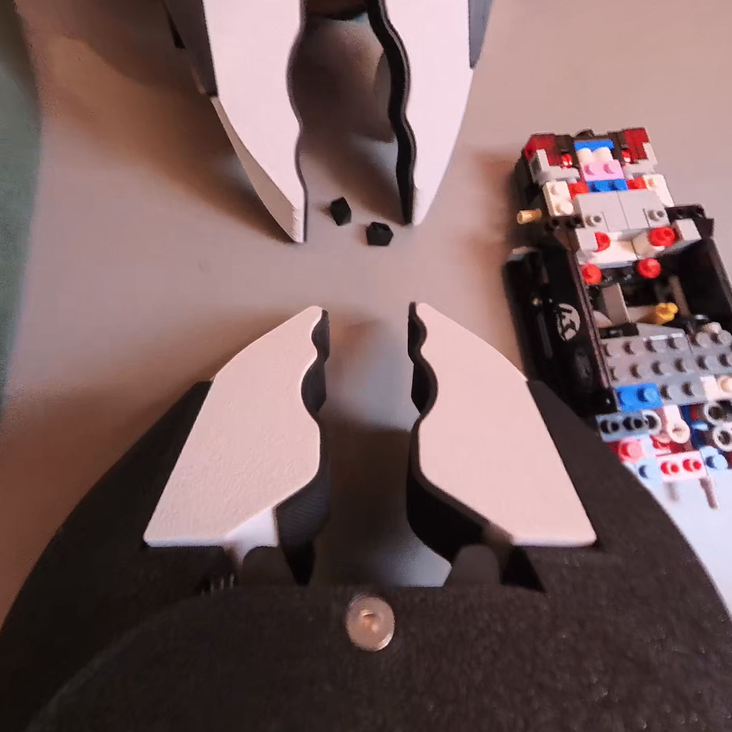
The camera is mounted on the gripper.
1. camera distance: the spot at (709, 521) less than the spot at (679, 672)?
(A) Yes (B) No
(B)
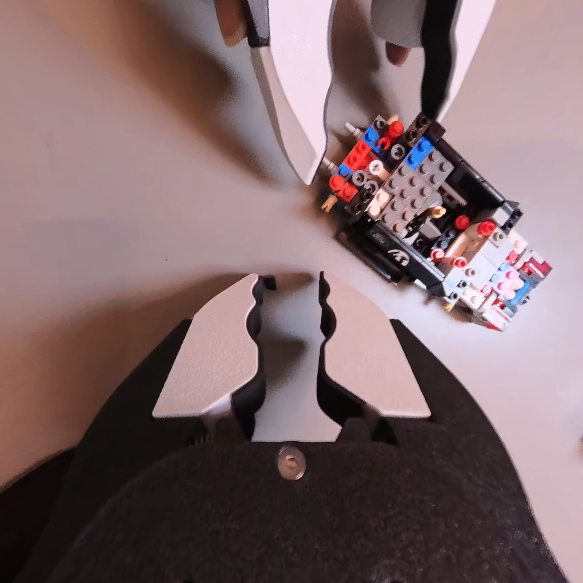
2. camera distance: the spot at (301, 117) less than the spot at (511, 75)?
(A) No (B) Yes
(B)
